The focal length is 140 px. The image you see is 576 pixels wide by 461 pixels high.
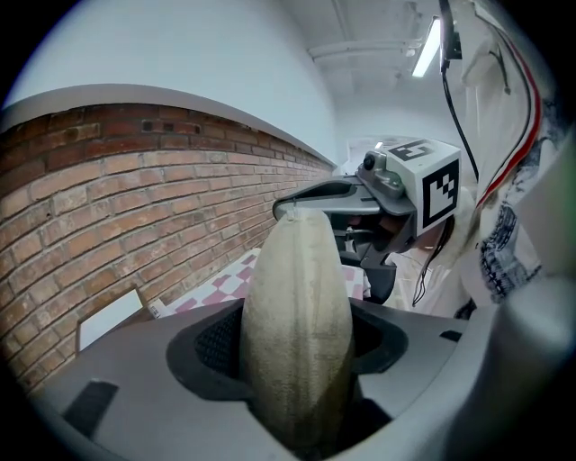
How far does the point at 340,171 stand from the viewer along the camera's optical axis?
8.906 ft

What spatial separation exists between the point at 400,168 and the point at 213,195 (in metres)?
0.612

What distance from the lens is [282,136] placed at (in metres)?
0.793

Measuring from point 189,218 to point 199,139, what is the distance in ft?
1.047

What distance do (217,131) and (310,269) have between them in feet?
2.273

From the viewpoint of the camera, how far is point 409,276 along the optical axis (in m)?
1.414

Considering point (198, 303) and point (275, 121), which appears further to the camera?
point (275, 121)

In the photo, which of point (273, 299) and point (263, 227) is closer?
point (273, 299)

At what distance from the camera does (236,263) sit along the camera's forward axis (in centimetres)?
65.0

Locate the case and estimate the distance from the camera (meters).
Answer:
(297, 314), 0.076 meters

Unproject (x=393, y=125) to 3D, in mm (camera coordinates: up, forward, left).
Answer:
(2137, 1850, -2104)

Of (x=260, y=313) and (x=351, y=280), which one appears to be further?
(x=351, y=280)

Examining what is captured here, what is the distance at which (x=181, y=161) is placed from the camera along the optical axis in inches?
15.06

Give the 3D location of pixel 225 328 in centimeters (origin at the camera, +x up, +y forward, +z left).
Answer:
(-6.3, 7.5, 4.1)

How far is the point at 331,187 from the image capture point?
6.18 inches

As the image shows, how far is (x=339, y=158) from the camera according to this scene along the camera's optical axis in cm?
255.7

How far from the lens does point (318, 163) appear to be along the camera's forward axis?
1828 millimetres

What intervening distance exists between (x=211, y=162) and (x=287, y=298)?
2.042 feet
